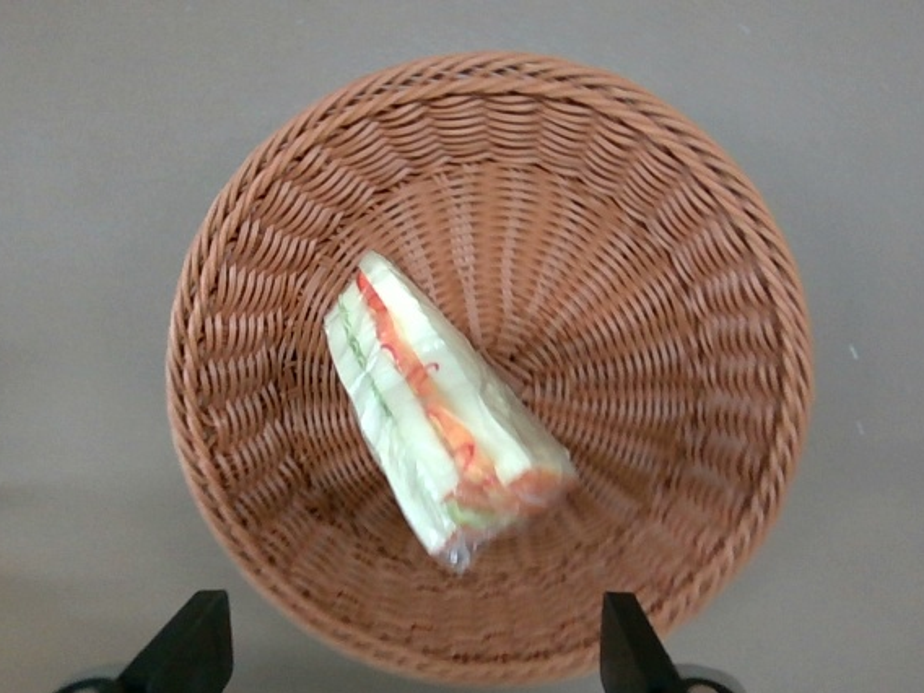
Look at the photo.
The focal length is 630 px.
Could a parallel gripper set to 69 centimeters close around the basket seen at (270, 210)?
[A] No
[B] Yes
B
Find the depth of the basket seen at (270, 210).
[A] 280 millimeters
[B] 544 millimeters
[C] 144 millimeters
A
